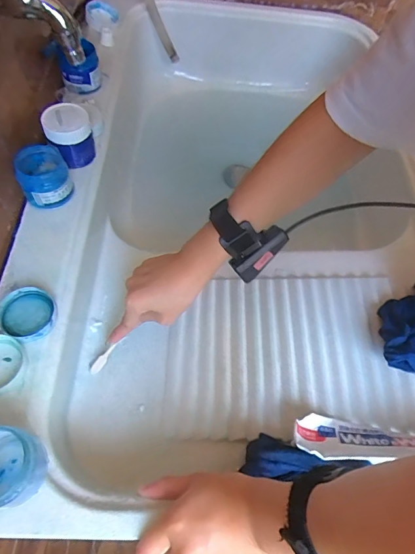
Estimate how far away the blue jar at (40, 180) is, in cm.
46.0
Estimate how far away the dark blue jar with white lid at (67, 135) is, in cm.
49.0
